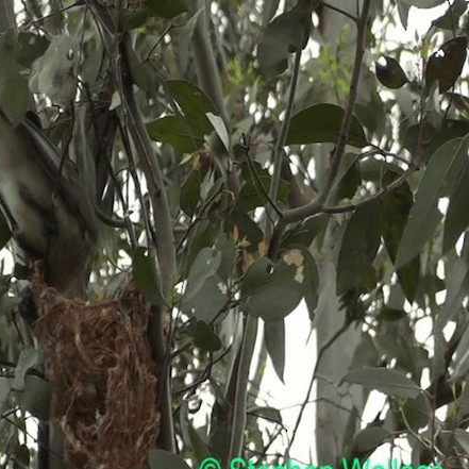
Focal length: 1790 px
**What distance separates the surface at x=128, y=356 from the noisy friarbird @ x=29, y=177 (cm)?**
18 centimetres

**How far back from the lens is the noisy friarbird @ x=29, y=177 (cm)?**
155 centimetres

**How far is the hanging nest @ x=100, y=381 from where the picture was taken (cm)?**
156 centimetres

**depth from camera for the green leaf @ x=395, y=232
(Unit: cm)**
168 centimetres

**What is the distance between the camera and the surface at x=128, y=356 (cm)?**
153 centimetres

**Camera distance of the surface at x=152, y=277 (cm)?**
145 centimetres

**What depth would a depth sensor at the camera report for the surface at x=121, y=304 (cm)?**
157 centimetres

